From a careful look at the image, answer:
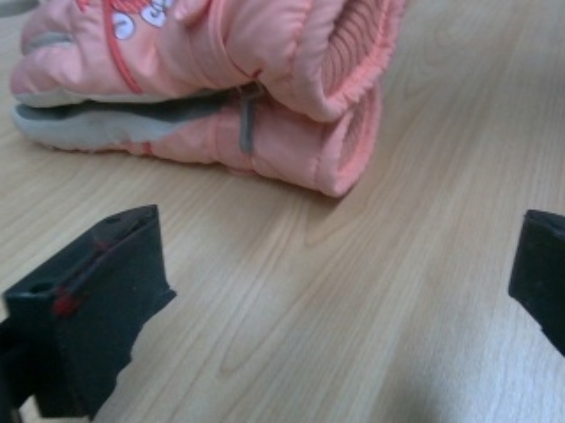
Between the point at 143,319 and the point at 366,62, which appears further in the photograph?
the point at 366,62

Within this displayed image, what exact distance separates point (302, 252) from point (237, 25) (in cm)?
8.8

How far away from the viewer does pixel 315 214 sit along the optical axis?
0.173 metres

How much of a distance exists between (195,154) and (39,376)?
0.138m

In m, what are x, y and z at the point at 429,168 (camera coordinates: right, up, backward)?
(0.074, 0.022, -0.188)

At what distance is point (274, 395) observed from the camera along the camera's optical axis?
0.121 metres

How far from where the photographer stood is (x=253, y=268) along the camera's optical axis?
0.507ft

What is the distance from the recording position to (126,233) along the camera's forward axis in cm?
7.8

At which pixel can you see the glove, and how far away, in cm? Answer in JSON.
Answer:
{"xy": [219, 80], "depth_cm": 14.8}

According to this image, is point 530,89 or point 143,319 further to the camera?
point 530,89

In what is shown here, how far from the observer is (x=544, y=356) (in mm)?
122

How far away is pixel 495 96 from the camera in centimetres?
22.9

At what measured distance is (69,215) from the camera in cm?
18.3

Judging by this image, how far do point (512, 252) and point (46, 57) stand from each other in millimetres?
219

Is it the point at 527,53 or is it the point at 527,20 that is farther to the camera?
the point at 527,20

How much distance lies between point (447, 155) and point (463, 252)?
0.062 metres

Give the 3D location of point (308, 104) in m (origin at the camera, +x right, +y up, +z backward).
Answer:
(0.009, 0.038, -0.138)

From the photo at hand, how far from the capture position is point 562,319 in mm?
76
